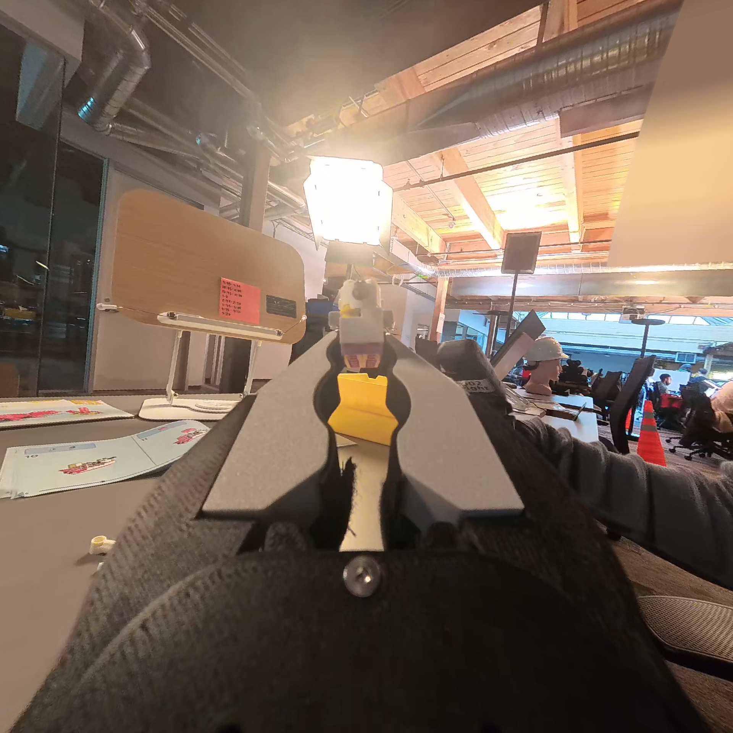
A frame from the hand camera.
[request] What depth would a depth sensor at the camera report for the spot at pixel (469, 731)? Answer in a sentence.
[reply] The picture puts the spot at pixel (469, 731) at a depth of 0.037 meters.
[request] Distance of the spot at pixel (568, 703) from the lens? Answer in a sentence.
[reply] The distance from the camera to the spot at pixel (568, 703) is 0.038 meters.
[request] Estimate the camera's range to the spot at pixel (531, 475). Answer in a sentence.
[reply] The spot at pixel (531, 475) is at a depth of 0.071 meters.
